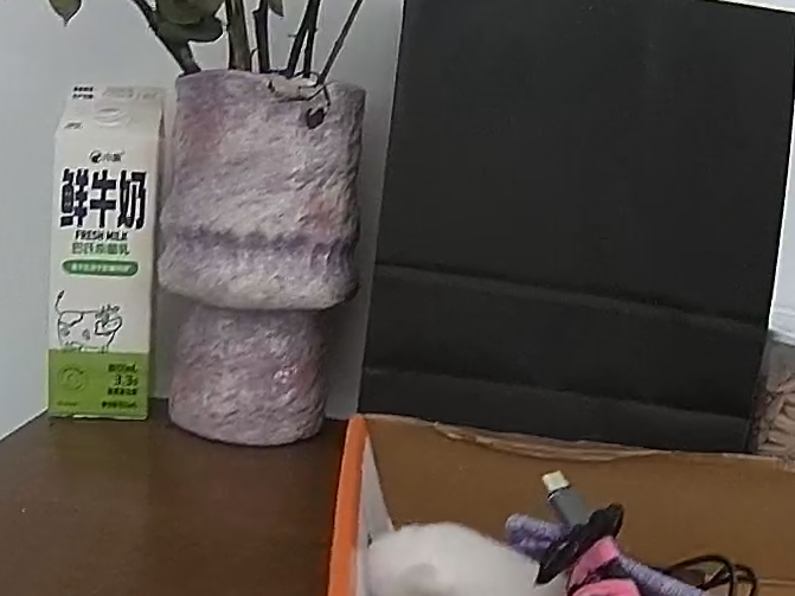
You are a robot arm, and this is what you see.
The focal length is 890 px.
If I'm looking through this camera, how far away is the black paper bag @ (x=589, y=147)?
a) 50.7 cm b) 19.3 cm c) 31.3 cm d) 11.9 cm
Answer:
a) 50.7 cm
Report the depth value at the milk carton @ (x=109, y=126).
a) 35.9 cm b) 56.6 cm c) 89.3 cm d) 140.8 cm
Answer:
b) 56.6 cm
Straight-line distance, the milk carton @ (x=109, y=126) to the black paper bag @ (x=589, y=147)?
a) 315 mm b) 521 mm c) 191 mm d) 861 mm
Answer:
a) 315 mm
